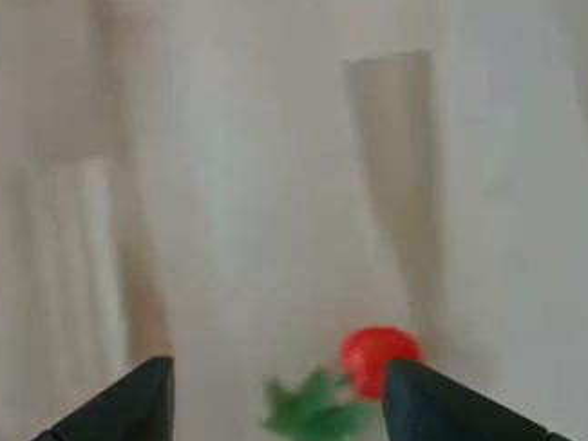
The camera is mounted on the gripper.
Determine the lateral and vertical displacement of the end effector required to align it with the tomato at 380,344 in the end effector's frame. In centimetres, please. Right by 3.8 centimetres; down by 3.1 centimetres.
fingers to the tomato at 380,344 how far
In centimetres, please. ~9.6 centimetres.
